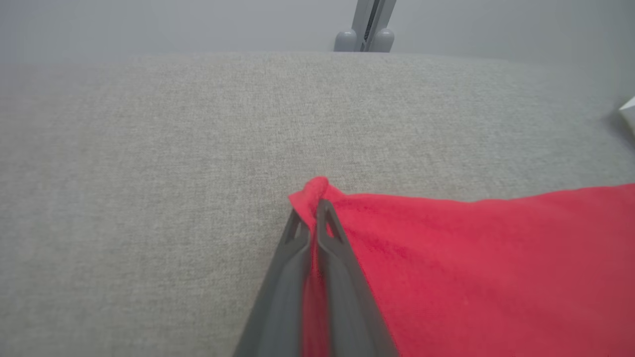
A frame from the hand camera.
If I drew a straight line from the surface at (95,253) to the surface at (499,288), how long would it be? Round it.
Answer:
17 centimeters
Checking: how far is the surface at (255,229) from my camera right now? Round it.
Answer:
11 centimeters
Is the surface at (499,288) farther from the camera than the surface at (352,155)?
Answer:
No
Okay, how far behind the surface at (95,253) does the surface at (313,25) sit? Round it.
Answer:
33 centimeters
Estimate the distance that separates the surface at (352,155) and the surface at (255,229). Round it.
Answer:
7 centimeters
